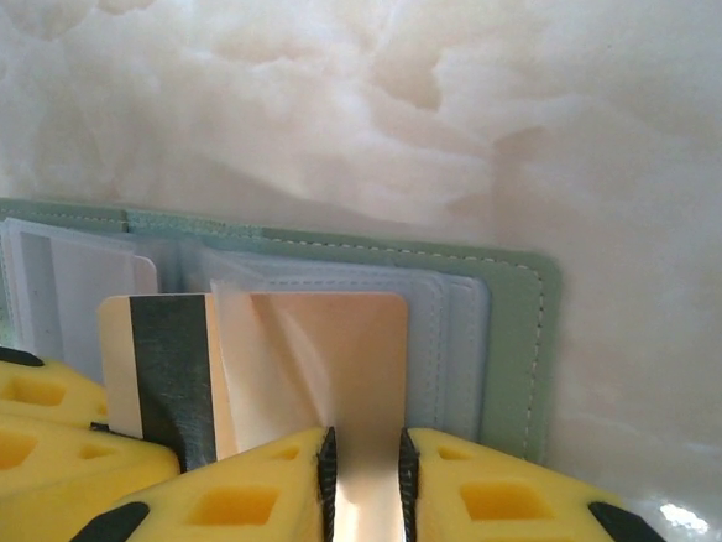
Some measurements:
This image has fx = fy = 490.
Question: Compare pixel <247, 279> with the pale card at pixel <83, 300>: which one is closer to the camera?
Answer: Closer: pixel <247, 279>

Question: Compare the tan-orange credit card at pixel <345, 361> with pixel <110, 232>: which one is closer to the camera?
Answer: Closer: the tan-orange credit card at pixel <345, 361>

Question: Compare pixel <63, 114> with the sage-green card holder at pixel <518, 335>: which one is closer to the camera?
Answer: Closer: the sage-green card holder at pixel <518, 335>

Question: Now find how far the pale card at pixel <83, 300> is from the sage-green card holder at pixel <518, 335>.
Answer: Estimated: 11.0 cm.

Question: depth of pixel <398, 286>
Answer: Somewhere near 9.1 cm.

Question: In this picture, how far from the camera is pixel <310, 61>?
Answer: It's 9.2 cm away.

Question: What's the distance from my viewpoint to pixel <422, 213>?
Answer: The camera is 8.9 cm from pixel <422, 213>.

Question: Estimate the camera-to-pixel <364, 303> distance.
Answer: That's 8.7 cm.

